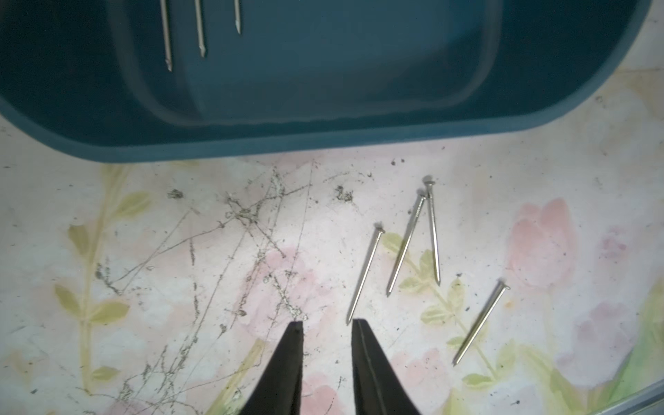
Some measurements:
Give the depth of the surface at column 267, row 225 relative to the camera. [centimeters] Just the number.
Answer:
16.0
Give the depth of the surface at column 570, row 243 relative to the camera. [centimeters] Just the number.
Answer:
17.2
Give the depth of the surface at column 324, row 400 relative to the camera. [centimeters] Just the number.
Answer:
19.0
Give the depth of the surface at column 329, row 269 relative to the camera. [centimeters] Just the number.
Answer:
16.9
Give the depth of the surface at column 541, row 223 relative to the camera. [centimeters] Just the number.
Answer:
16.8
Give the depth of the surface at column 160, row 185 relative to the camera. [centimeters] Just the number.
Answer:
15.2
